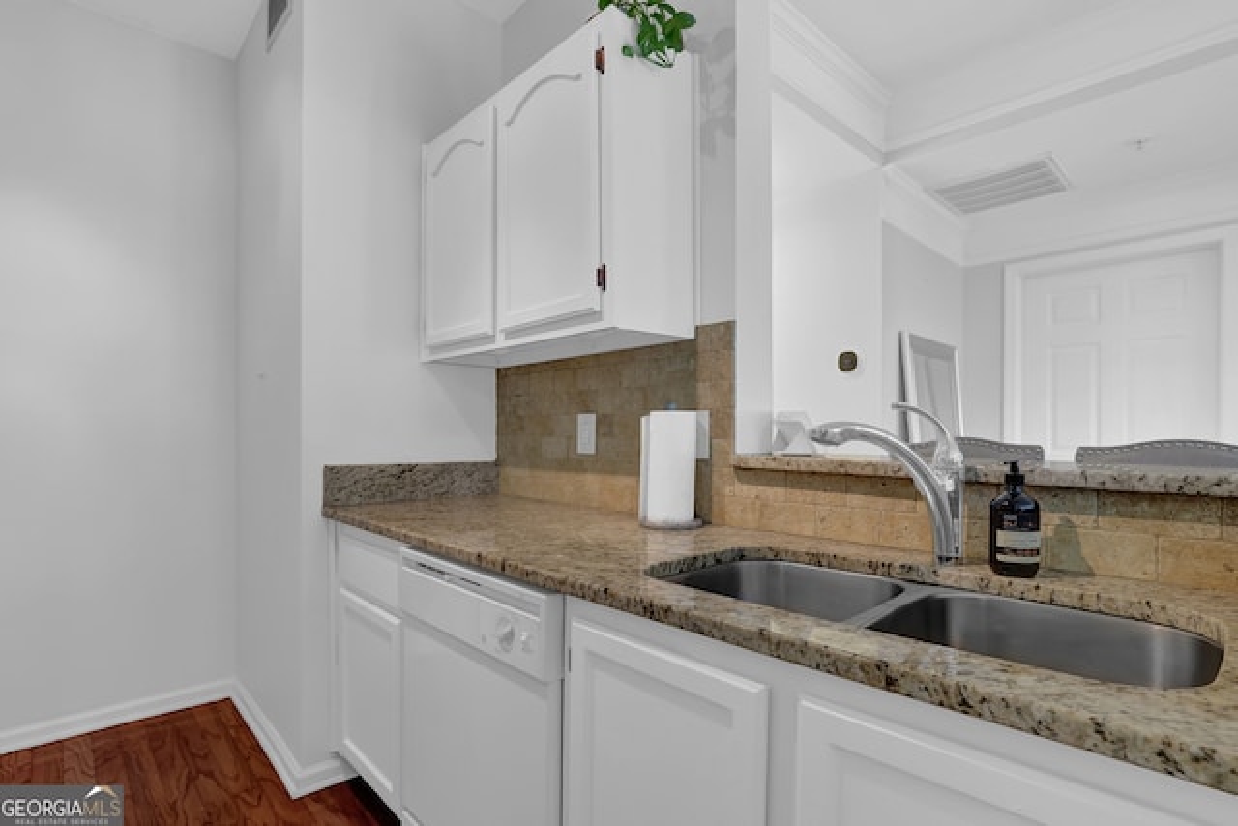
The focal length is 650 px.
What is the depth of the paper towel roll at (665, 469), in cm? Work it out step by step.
Edge pixels: (669, 410), (668, 528)
Actual span ≈ 29.8 cm
Apparent span = sqrt((669 - 668)^2 + (528 - 410)^2) = 118 px
Depth = focal length * actual span / apparent span = 650 * 29.8 / 118 = 164.2 cm
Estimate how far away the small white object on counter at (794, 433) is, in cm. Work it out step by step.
Edge pixels: (795, 411), (795, 456)
Actual span ≈ 11.8 cm
Apparent span = 456 - 411 = 45 px
Depth = focal length * actual span / apparent span = 650 * 11.8 / 45 = 170.4 cm
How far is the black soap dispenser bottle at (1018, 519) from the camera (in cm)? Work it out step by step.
Edge pixels: (1015, 461), (1015, 577)
Actual span ≈ 19.3 cm
Apparent span = 577 - 461 = 116 px
Depth = focal length * actual span / apparent span = 650 * 19.3 / 116 = 108.1 cm
